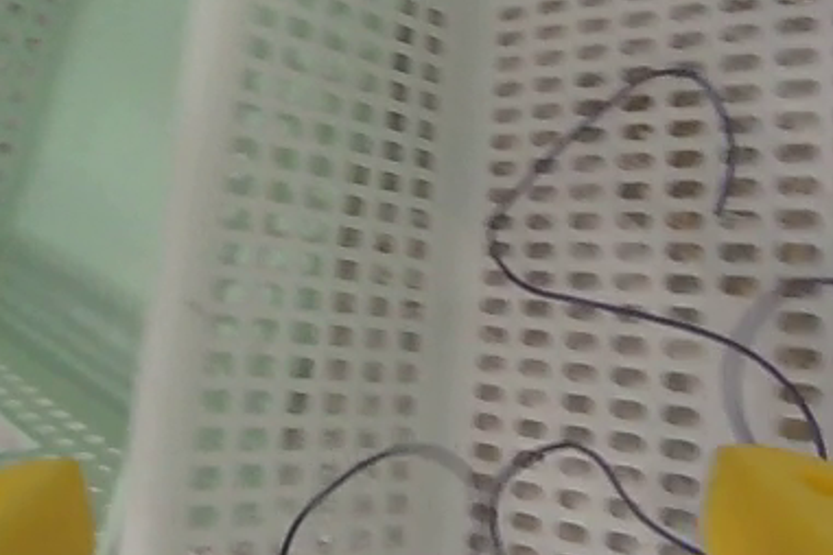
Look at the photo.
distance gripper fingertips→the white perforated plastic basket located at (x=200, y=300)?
15.3 centimeters.
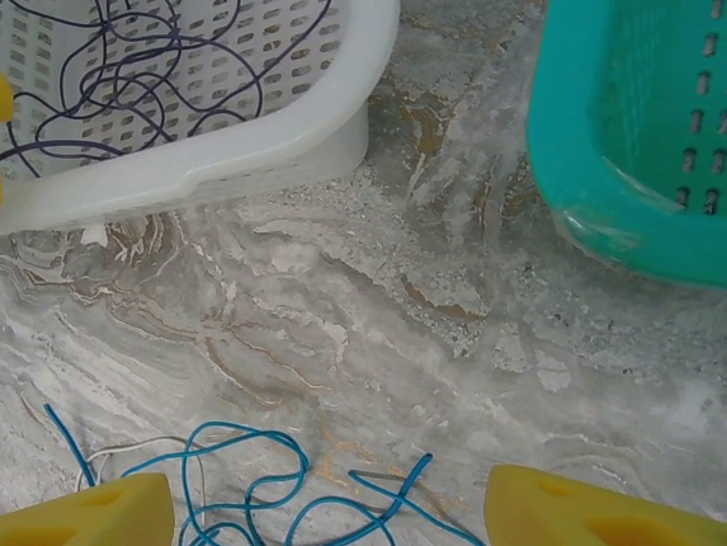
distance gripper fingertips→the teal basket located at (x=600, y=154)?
8.6 centimeters.
